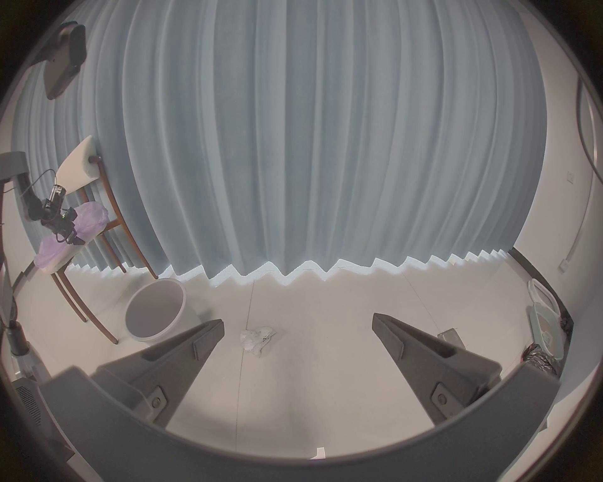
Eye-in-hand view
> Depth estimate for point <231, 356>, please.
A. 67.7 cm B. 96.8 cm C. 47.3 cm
C. 47.3 cm
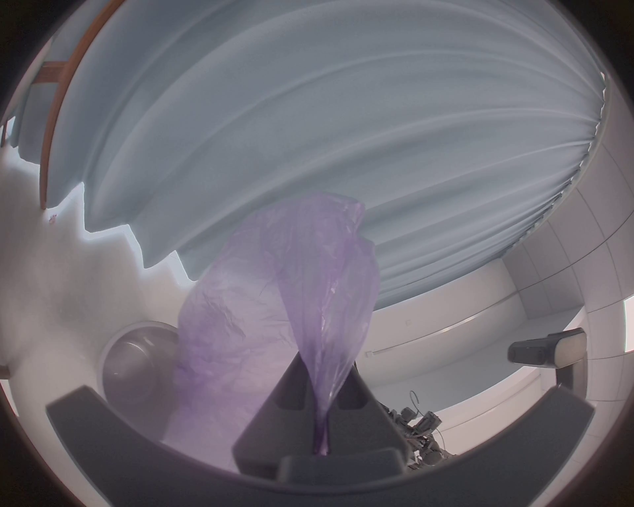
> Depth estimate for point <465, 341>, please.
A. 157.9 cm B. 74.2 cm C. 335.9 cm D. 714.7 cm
A. 157.9 cm
